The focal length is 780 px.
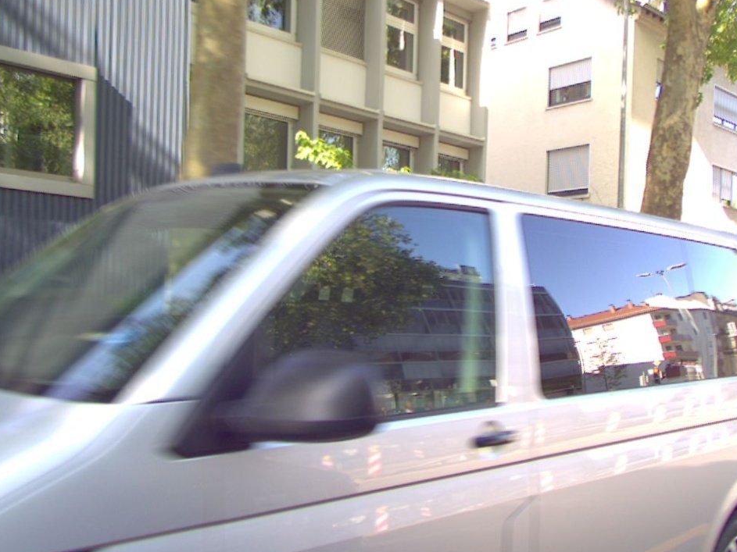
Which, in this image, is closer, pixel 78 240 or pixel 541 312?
pixel 541 312

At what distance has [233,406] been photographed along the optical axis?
3490mm

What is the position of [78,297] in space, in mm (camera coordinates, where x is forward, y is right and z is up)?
(1953, -740, -52)

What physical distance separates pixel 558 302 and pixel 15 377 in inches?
63.0

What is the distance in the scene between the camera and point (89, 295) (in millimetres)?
1942

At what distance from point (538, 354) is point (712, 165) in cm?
3047

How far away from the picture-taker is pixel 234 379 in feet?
11.2

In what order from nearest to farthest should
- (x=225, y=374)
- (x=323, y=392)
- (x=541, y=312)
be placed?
(x=541, y=312) → (x=323, y=392) → (x=225, y=374)

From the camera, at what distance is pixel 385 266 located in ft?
6.53

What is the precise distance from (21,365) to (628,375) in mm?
1858

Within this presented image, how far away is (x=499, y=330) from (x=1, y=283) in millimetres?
1875

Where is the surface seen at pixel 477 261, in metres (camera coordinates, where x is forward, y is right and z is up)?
(2.45, 0.34, 0.04)

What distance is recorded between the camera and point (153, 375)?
3.41 m

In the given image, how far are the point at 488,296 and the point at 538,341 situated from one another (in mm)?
207

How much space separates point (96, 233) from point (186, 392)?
744 millimetres

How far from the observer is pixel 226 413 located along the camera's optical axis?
345cm

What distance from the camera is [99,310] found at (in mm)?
1842

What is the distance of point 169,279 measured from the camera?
193cm

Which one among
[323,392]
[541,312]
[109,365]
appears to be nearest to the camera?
[109,365]

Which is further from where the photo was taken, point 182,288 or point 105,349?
point 182,288

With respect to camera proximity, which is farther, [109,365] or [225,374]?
[225,374]

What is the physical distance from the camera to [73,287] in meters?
2.00

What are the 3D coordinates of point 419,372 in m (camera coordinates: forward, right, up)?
(2.65, 0.17, -0.32)
